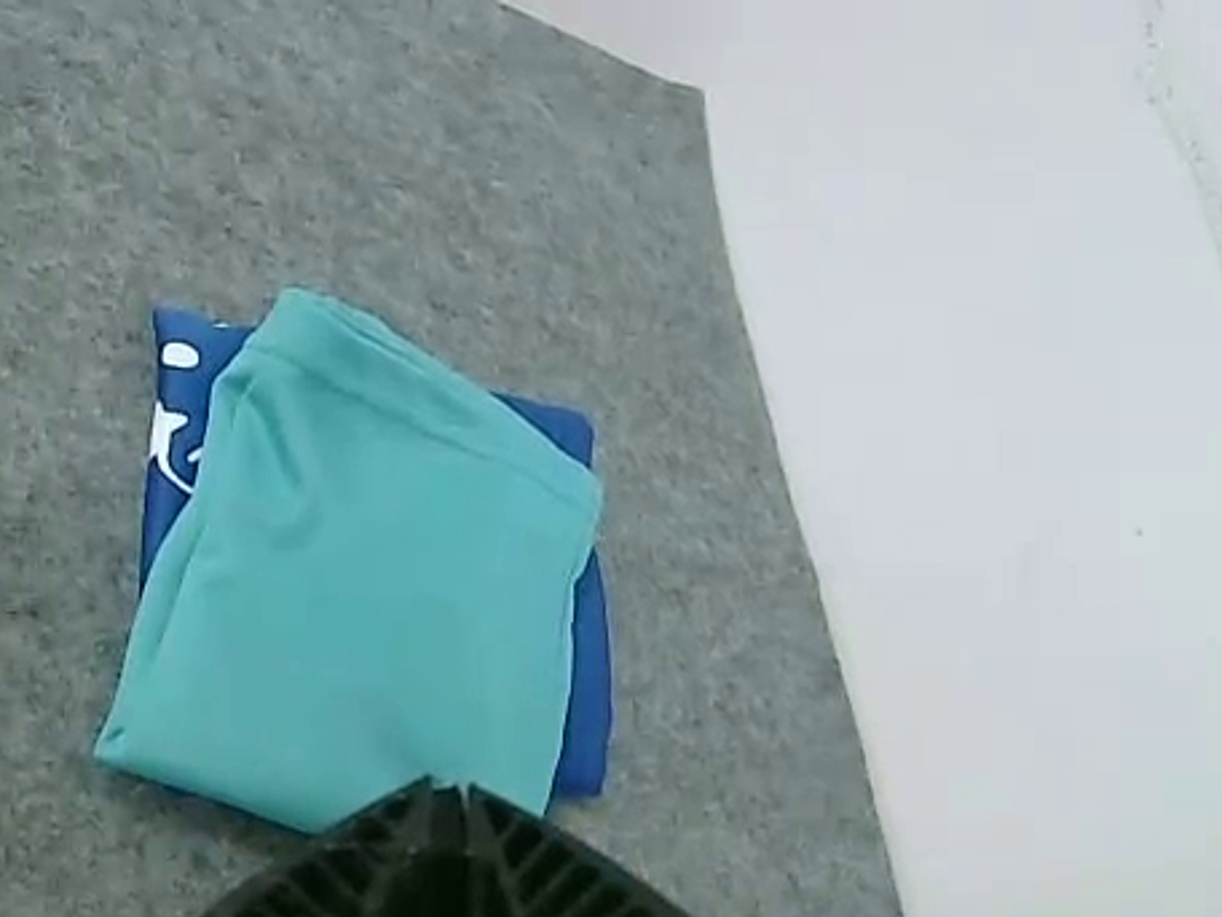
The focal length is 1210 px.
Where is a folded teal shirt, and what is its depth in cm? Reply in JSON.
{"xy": [363, 575], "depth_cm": 38.4}
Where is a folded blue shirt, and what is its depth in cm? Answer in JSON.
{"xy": [582, 658], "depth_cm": 46.3}
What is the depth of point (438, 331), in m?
0.502
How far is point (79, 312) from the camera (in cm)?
39.5
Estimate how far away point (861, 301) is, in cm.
61.5
